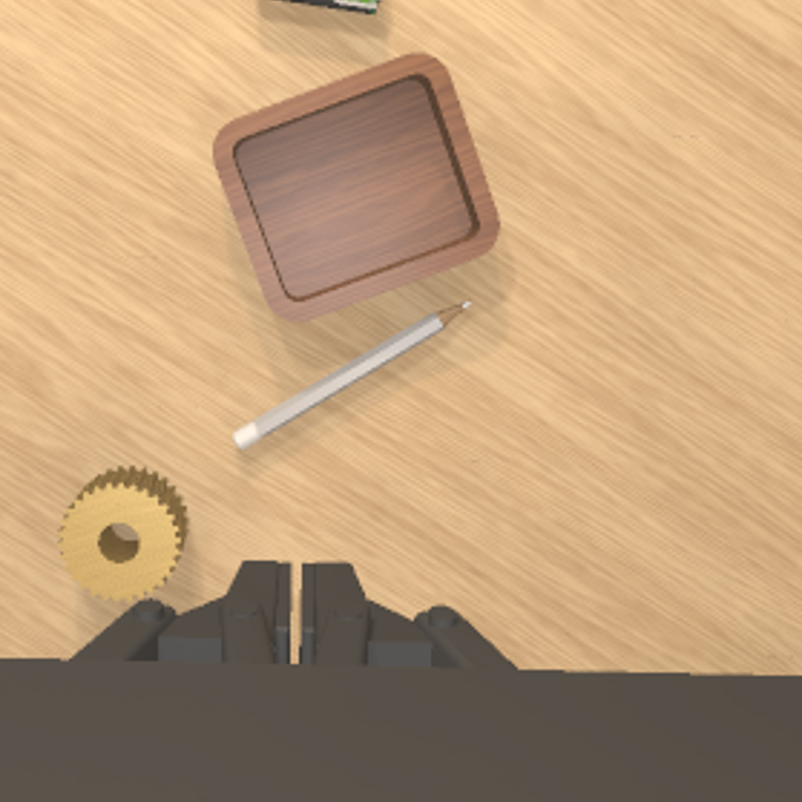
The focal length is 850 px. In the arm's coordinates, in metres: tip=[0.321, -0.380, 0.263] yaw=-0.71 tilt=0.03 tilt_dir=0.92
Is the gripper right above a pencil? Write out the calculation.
Pencil: pixel (346, 378)
Where the gripper would land: (302, 380)
Error right in the image ≈ 0.019 m
Error up in the image ≈ 0.003 m
Image right, in the arm's axes = (cos(yaw), sin(yaw)) = (cos(-0.71), sin(-0.71)) = (0.758, -0.652)
Image up, in the arm's axes = (-sin(yaw), cos(yaw)) = (0.652, 0.758)
Move = error right × image right + error up × image up = 0.019 × (0.758, -0.652) + 0.003 × (0.652, 0.758) = (0.016, -0.010) m
New position = tip + move = (0.321, -0.380) + (0.016, -0.010) = (0.337, -0.390) m
Length of the move = √(0.016² + (-0.010)²) = 0.019 m
Lined up (within 0.02 m)? 0.019 < 0.02, so yes
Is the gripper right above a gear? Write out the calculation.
Gear: pixel (113, 553)
Where the gripper would land: (302, 380)
Error right in the image ≈ -0.076 m
Error up in the image ≈ -0.072 m
Image right, in the arm's axes = (cos(yaw), sin(yaw)) = (cos(-0.71), sin(-0.71)) = (0.758, -0.652)
Image up, in the arm's axes = (-sin(yaw), cos(yaw)) = (0.652, 0.758)
Move = error right × image right + error up × image up = -0.076 × (0.758, -0.652) + (-0.072) × (0.652, 0.758) = (-0.105, -0.005) m
New position = tip + move = (0.321, -0.380) + (-0.105, -0.005) = (0.216, -0.385) m
Length of the move = √((-0.105)² + (-0.005)²) = 0.105 m
Lined up (within 0.02 m)? 0.105 ≥ 0.02, so no
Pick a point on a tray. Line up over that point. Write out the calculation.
Tray: pixel (357, 188)
Where the gripper would land: (302, 380)
Error right in the image ≈ 0.021 m
Error up in the image ≈ 0.083 m
Image right, in the arm's axes = (cos(yaw), sin(yaw)) = (cos(-0.71), sin(-0.71)) = (0.758, -0.652)
Image up, in the arm's axes = (-sin(yaw), cos(yaw)) = (0.652, 0.758)
Move = error right × image right + error up × image up = 0.021 × (0.758, -0.652) + 0.083 × (0.652, 0.758) = (0.070, 0.049) m
New position = tip + move = (0.321, -0.380) + (0.070, 0.049) = (0.391, -0.331) m
Length of the move = √(0.070² + 0.049²) = 0.085 m
Lined up already (within 0.02 m)? 0.085 ≥ 0.02, so no
